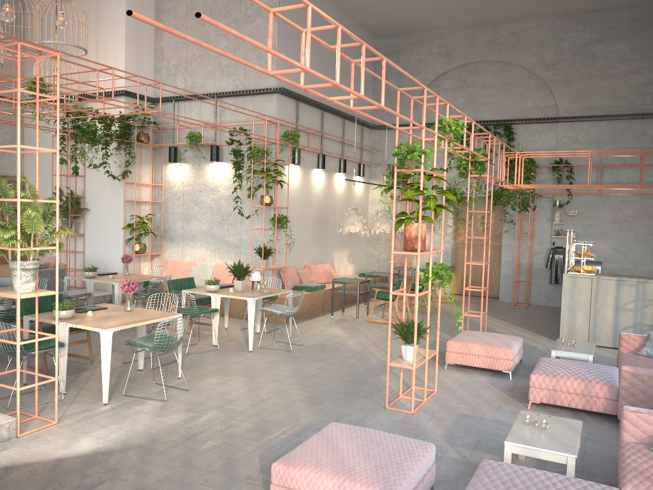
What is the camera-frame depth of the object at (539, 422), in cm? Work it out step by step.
Opposite edges: (524, 419), (550, 423)
Actual span across the line of sight: about 22.2 cm
Span in pixels = sqrt((550 - 524)^2 + (423 - 419)^2) = 26 px
Focal length: about 570 px
Distance from the camera = focal length * actual span / span in pixels = 570 * 22.2 / 26 = 486.7 cm
